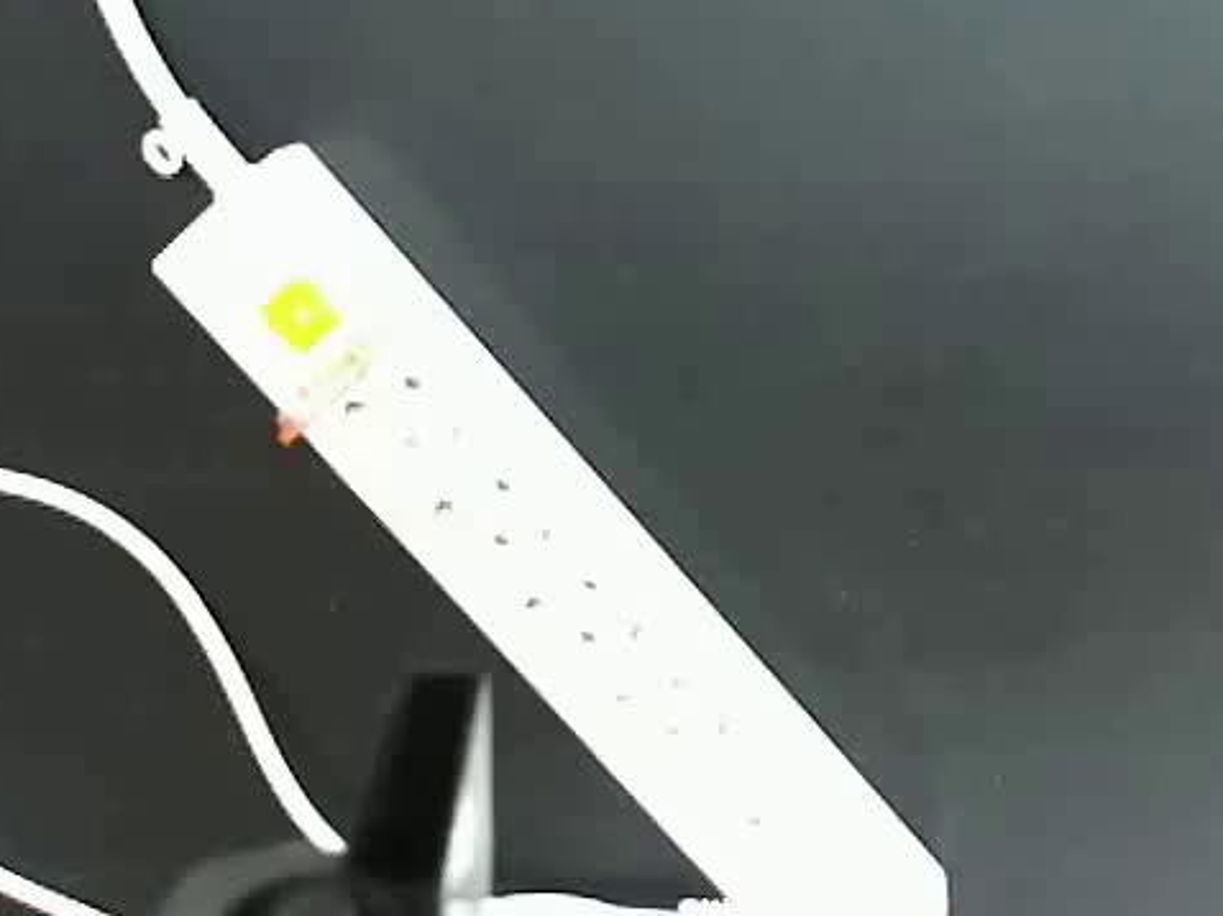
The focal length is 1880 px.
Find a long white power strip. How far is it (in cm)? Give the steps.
Location: (290, 277)
Edge pixels: (492, 643), (634, 517)
Size in pixels = √((634 - 492)² + (643 - 517)²) = 190 px
Real size ≈ 6.1 cm
Distance from the camera = focal length · real size / size in pixels = 1880 · 6.1 / 190 = 60.4 cm
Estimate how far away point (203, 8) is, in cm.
56.4
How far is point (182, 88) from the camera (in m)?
0.562
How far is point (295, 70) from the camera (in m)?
0.568
